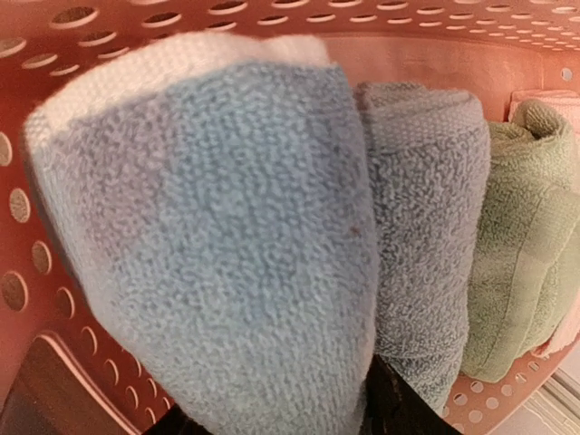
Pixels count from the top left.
**Question:** How far off is the surface at x=398, y=140 from whoever took this picture? [millimetres] Reply in plain English.
**Answer:** Somewhere near 66 millimeters.

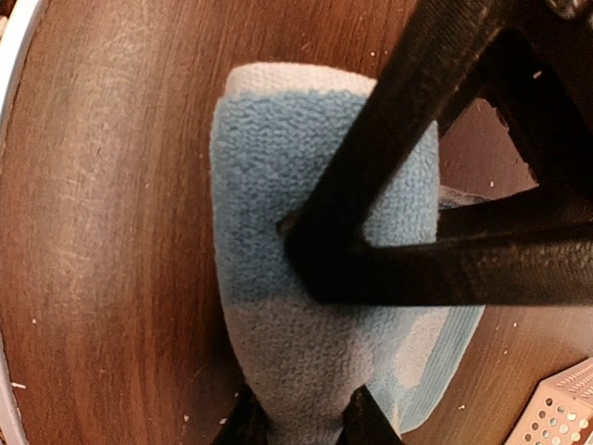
**Question:** How far off is the surface at x=216, y=420 from whoever took this picture? [millimetres] Reply in plain English.
**Answer:** Somewhere near 104 millimeters.

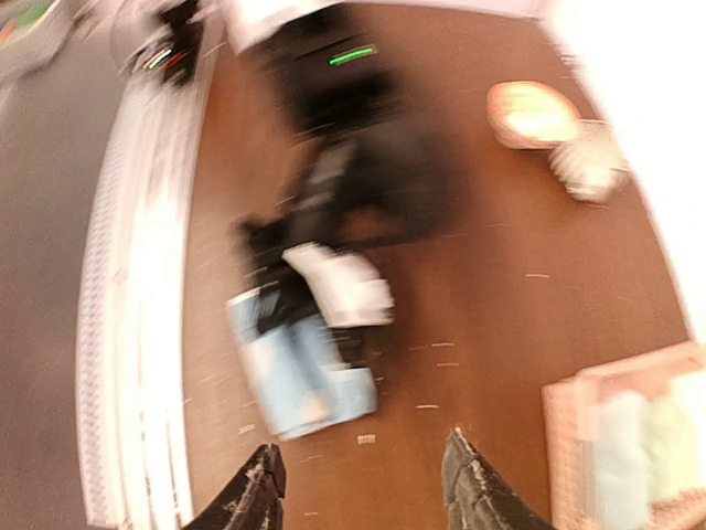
**Question:** How far off is the surface at x=235, y=65 from whoever took this picture? [millimetres] Reply in plain English.
**Answer:** Somewhere near 515 millimeters.

